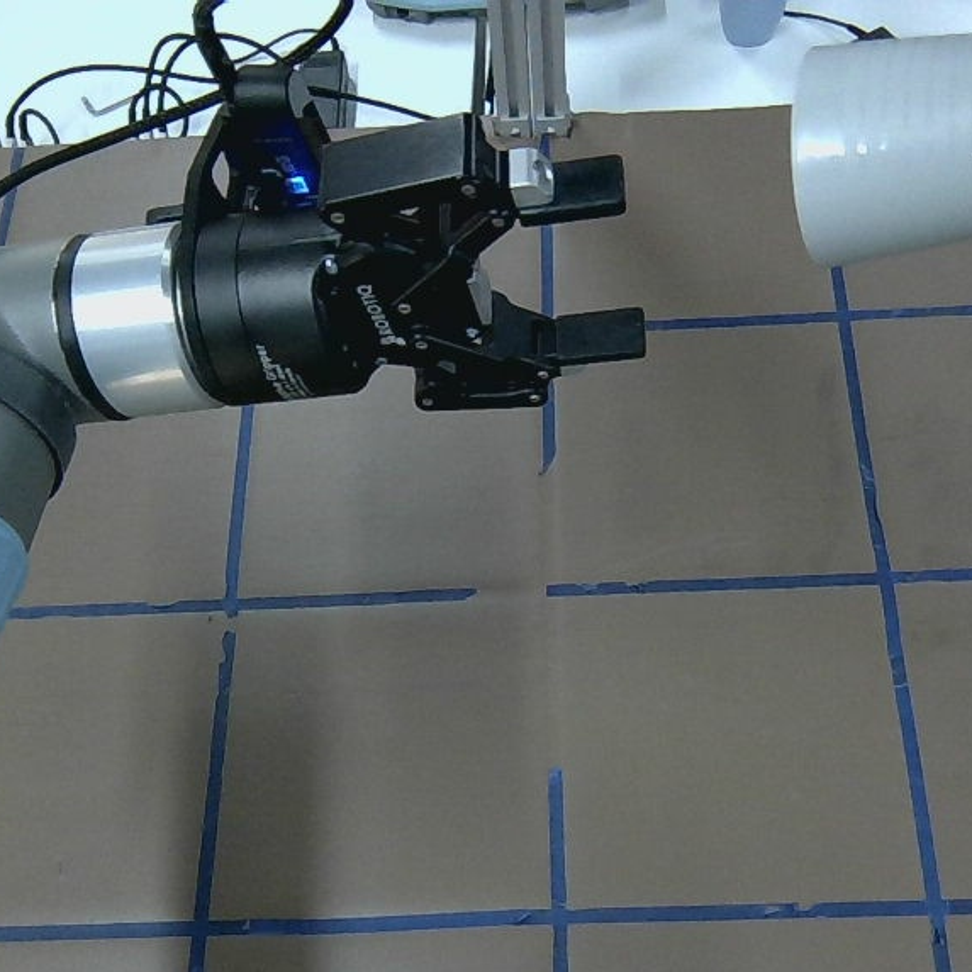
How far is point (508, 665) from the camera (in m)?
0.863
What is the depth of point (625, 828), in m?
0.807
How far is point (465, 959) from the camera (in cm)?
77.5
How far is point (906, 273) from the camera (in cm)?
98.6
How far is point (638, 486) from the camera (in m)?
0.914
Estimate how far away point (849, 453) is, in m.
0.917
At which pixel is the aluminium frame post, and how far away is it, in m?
(530, 46), 0.978 m
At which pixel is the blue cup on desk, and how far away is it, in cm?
(748, 24), 118.9 cm
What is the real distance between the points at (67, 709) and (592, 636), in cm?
38.8
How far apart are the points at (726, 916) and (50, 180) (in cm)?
88.2
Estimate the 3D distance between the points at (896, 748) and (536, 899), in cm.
27.0
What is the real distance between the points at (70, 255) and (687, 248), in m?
0.650
